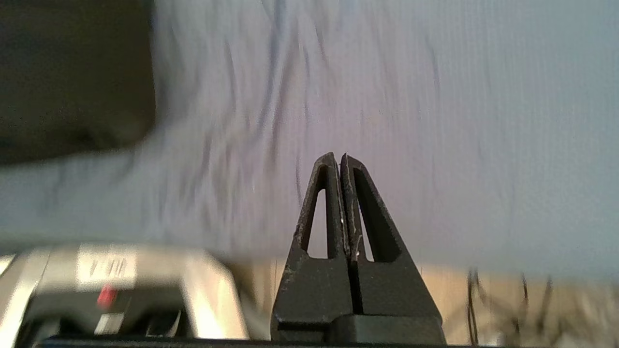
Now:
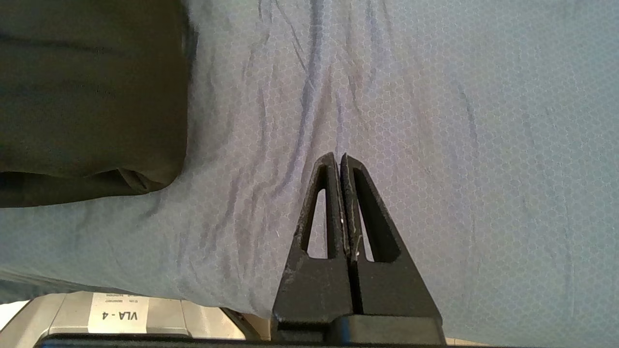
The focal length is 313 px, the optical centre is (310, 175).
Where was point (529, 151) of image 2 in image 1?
[488, 101]
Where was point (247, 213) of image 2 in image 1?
[222, 166]
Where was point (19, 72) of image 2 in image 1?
out of view
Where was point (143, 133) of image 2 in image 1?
[109, 91]
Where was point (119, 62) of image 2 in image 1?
[72, 14]
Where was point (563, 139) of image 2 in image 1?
[520, 89]
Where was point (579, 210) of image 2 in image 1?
[527, 155]
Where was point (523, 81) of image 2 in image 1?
[488, 30]
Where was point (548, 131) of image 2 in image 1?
[507, 81]
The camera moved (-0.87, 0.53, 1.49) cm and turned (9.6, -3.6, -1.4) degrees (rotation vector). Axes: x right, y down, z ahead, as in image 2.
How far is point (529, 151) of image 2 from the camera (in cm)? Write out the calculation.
Same point in image 1: (488, 101)
Lens distortion: small
Without the rotation = (488, 101) rotated by (-9.6, 3.6, 1.4) degrees = (511, 158)
Disparity in x = 511 - 529 = -18 px
Pixels from centre = 511 - 310 = 201 px
Depth = (focal length * move right - pixels from centre * move ahead) / disparity = (313 * (-0.87) - 201 * 1.49) / (-18) = (-272.31 - 299.49) / (-18) = -571.8 / (-18) = 31.8 cm
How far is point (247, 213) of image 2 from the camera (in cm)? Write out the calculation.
Same point in image 1: (222, 166)
Lens distortion: small
Without the rotation = (222, 166) rotated by (-9.6, 3.6, 1.4) degrees = (242, 217)
Disparity in x = 242 - 247 = -5 px, too small to triangulate
Depth: about 29.3 cm
